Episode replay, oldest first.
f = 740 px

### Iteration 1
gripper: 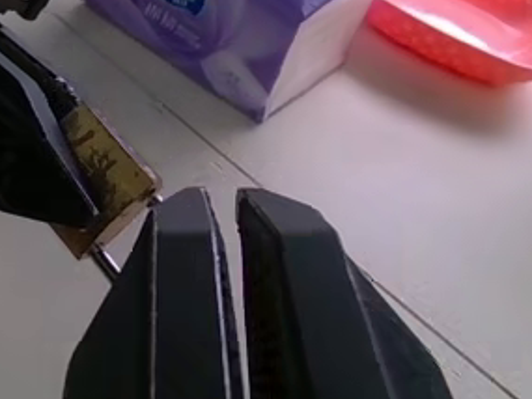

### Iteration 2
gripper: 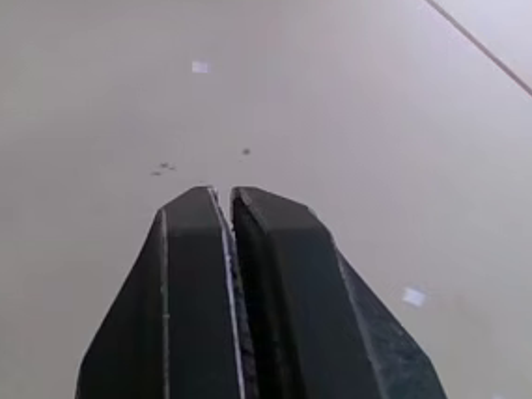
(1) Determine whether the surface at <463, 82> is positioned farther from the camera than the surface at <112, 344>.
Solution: yep
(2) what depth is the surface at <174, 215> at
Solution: 8.4 cm
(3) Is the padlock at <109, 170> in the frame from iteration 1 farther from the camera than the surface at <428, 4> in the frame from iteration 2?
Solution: nope
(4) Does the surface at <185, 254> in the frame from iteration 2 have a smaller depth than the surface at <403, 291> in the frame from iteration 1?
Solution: yep
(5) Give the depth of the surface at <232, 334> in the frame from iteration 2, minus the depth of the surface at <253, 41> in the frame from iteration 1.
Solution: -29.1 cm
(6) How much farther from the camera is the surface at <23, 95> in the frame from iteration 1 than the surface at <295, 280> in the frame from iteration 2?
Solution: 6.9 cm
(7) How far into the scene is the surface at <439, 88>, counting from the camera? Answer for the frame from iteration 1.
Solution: 47.4 cm
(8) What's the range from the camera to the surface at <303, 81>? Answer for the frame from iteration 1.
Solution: 39.9 cm
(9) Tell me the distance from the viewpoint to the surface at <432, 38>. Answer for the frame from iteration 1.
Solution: 47.9 cm
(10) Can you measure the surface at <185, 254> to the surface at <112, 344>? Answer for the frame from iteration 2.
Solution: 1.3 cm
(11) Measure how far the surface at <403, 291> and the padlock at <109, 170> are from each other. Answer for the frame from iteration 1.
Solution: 20.6 cm
